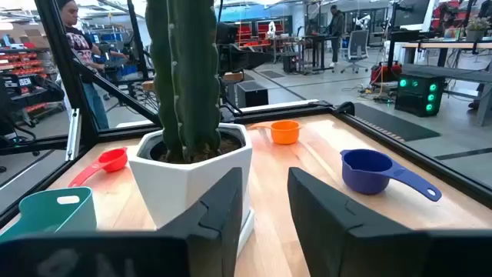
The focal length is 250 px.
[request] Packing a shelf left to right in the order shown in the photo, does the light blue cup at (57,210) go in after or before the cactus?
[reply] Before
[request] Viewing this photo on a small screen that starts at the top and scrolls down, which of the dark blue measuring cup at (371,174) or the cactus comes into view last?
[reply] The dark blue measuring cup
[request] After a 90-degree counterclockwise rotation of the image, is the light blue cup at (57,210) positioned below or above the cactus?
[reply] Below
[request] Should a stitched panorama frame go on the left or right edge to reveal more space on the side of the gripper opposite the dark blue measuring cup at (371,174)?
[reply] Left
[request] Would the dark blue measuring cup at (371,174) have to move rightward in the picture to reach its centre?
[reply] No
[request] If objects in the photo were listed from top to bottom, which of the light blue cup at (57,210) or the cactus would come later?
[reply] The light blue cup
